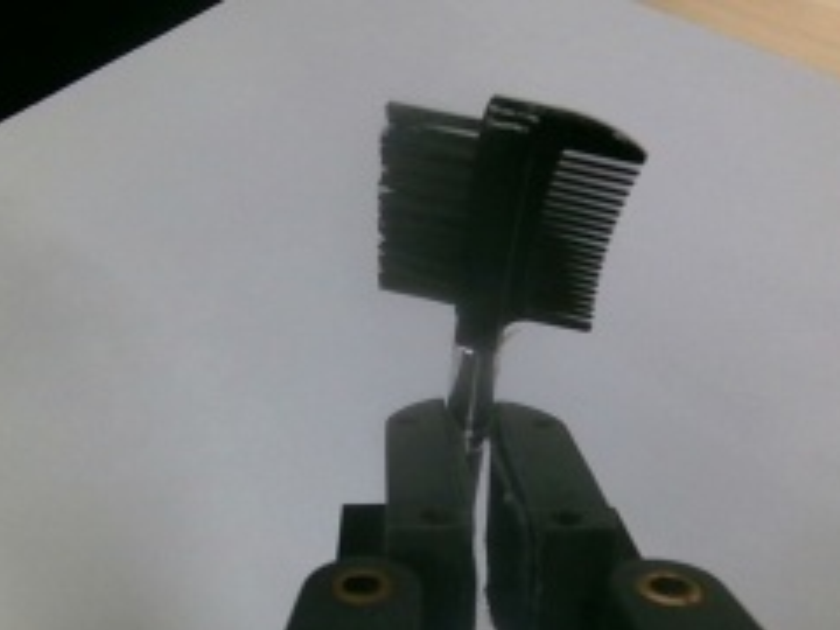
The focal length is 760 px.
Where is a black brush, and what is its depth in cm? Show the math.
Location: (509, 183)
Endpoints: (384, 238), (594, 305)
Size in pixels = √((594 - 384)² + (305 - 238)²) = 220 px
Real size ≈ 2.6 cm
Depth = focal length × real size / size in pixels = 760 × 2.6 / 220 = 9.0 cm
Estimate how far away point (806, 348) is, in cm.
24.1
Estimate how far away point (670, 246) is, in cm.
27.6
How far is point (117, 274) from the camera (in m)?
0.32
